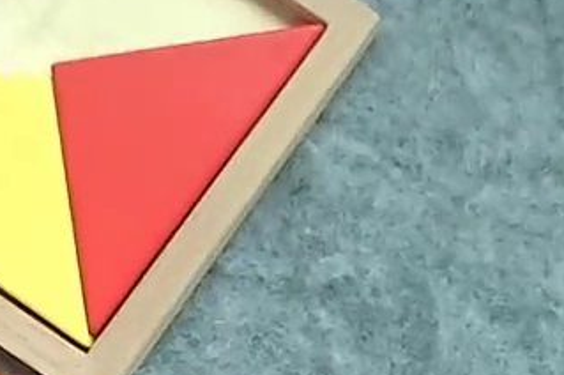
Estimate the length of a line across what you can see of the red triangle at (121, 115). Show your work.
Real span ≈ 4.8 cm
Edges: (54, 65), (210, 182)
Span in the image = √((210 - 54)² + (182 - 65)²) = 195 px
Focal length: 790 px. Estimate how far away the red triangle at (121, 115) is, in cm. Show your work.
Distance from the camera = focal length × real span / span in the image = 790 × 4.8 / 195 = 19.4 cm
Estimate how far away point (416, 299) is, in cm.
20.4
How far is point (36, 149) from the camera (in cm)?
19.4
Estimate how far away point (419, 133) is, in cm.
20.9
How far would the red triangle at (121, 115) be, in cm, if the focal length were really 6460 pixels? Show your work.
Distance from the camera = focal length × real span / span in the image = 6460 × 4.8 / 195 = 159.0 cm
